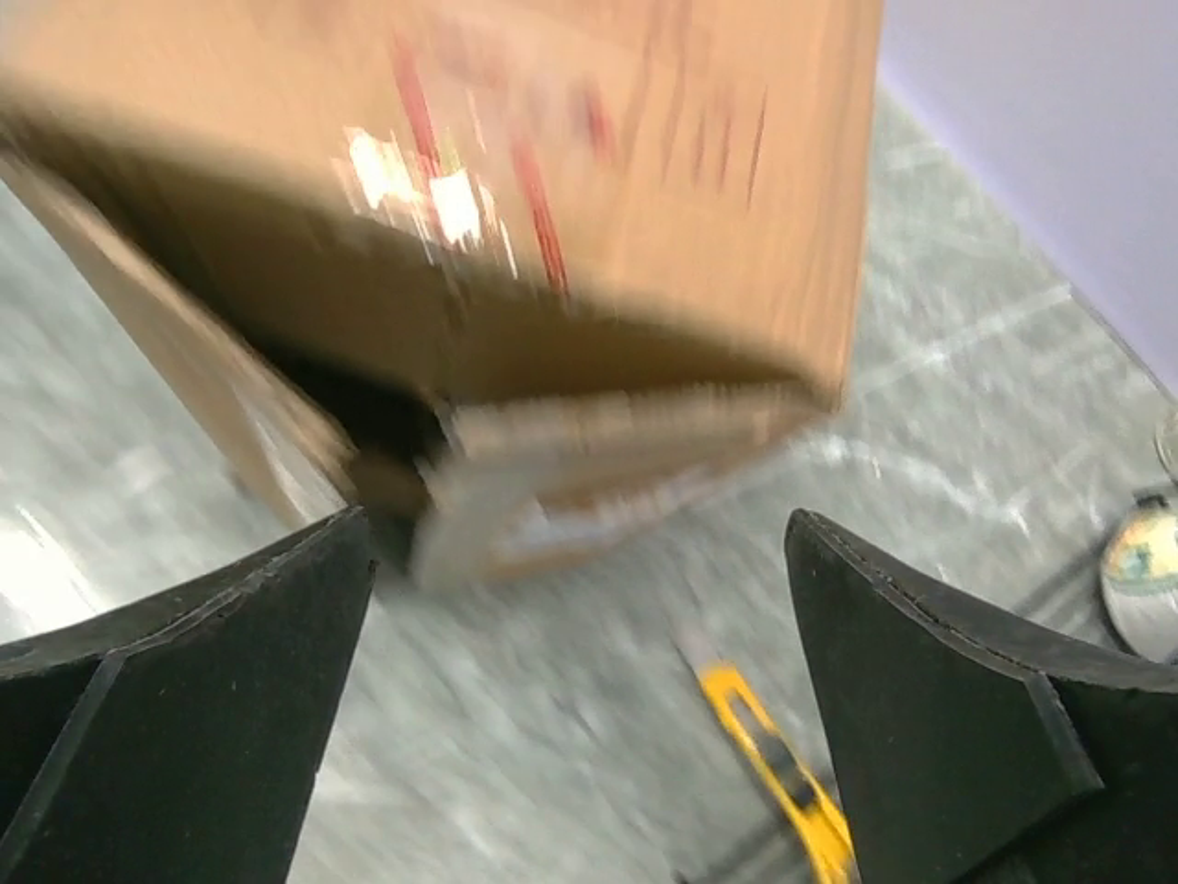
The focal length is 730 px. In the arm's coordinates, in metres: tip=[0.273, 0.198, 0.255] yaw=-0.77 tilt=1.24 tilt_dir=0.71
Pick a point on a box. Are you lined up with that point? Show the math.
Box: pixel (497, 271)
Going straight down, the gripper lands at: (482, 632)
Gap right in the picture ≈ -0.021 m, after correcting for the viewing angle (in raw pixels, the point is right of the landing spot)
Gap up in the picture ≈ 0.046 m
Picture right, in the arm's axes = (cos(yaw), sin(yaw)) = (cos(-0.77), sin(-0.77)) = (0.718, -0.696)
Picture up, in the arm's axes = (-sin(yaw), cos(yaw)) = (0.696, 0.718)
Move = gap right × picture right + gap up × picture up = -0.021 × (0.718, -0.696) + 0.046 × (0.696, 0.718) = (0.017, 0.048) m
New position = tip + move = (0.273, 0.198) + (0.017, 0.048) = (0.290, 0.246) m
Distance to move = √(0.017² + 0.048²) = 0.051 m
Lined up (within 0.02 m)? 0.051 ≥ 0.02, so no
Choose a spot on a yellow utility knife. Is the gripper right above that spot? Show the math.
Yellow utility knife: pixel (819, 824)
Going straight down, the gripper lands at: (482, 632)
Gap right in the picture ≈ 0.182 m
Gap up in the picture ≈ -0.094 m
Picture right, in the arm's axes = (cos(yaw), sin(yaw)) = (cos(-0.77), sin(-0.77)) = (0.718, -0.696)
Picture up, in the arm's axes = (-sin(yaw), cos(yaw)) = (0.696, 0.718)
Move = gap right × picture right + gap up × picture up = 0.182 × (0.718, -0.696) + (-0.094) × (0.696, 0.718) = (0.065, -0.194) m
New position = tip + move = (0.273, 0.198) + (0.065, -0.194) = (0.338, 0.004) m
Distance to move = √(0.065² + (-0.194)²) = 0.205 m
Lined up (within 0.02 m)? 0.205 ≥ 0.02, so no
